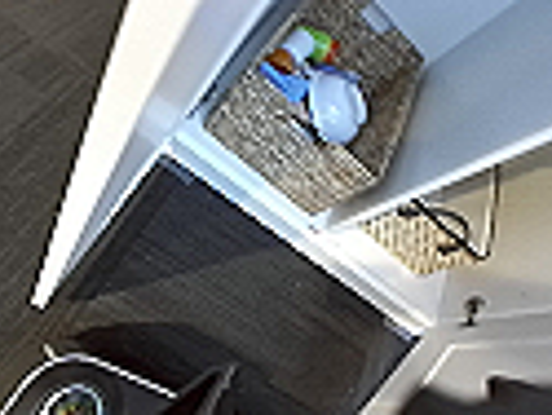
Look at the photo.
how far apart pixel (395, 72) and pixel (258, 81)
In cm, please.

about 50.7 cm

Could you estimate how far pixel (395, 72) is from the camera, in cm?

about 101.4 cm

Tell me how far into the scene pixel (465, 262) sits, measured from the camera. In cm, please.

about 89.2 cm

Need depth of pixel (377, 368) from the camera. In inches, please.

about 36.7 in

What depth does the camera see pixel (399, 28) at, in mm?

about 952 mm

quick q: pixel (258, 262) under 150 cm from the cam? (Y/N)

Y

